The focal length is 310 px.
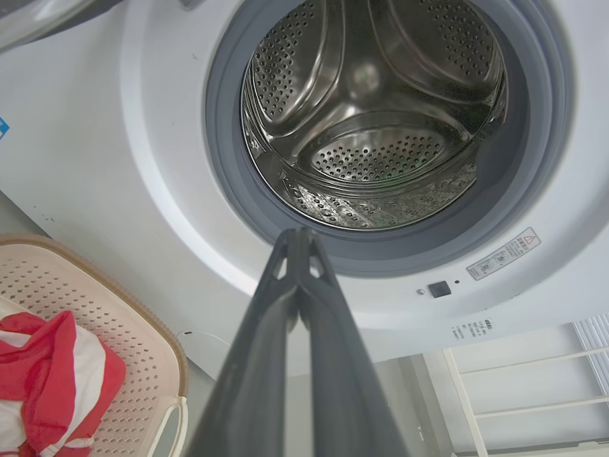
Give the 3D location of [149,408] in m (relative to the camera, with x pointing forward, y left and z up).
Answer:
(0.428, 0.211, -0.246)

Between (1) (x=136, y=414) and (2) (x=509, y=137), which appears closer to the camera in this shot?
(2) (x=509, y=137)

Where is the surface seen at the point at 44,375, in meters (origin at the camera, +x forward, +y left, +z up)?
(0.345, 0.292, -0.165)

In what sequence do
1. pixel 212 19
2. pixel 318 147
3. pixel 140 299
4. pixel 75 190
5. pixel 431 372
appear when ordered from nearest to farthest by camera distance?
1. pixel 212 19
2. pixel 75 190
3. pixel 140 299
4. pixel 318 147
5. pixel 431 372

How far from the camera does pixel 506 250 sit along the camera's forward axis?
0.35 m

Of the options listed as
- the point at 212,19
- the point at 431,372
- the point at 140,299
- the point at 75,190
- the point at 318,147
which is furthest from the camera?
the point at 431,372

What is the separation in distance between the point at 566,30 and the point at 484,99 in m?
0.42

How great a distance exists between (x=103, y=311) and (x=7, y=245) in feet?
0.46

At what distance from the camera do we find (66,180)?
1.266 feet

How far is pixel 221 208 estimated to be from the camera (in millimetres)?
392

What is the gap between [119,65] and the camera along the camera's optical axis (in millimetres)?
290

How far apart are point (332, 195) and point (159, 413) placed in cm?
54.1

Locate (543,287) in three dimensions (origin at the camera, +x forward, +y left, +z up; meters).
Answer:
(0.350, -0.269, -0.066)

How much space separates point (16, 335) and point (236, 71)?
1.292 ft

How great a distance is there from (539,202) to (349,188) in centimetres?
49.0

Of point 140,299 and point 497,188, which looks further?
point 140,299

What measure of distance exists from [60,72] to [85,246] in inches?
9.79

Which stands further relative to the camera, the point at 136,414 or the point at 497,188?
the point at 136,414

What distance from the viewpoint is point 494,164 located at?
1.131 ft

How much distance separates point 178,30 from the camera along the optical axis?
0.28m

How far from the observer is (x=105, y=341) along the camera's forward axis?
448mm

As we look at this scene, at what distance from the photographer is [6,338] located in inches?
13.74

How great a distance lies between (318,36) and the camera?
23.68 inches
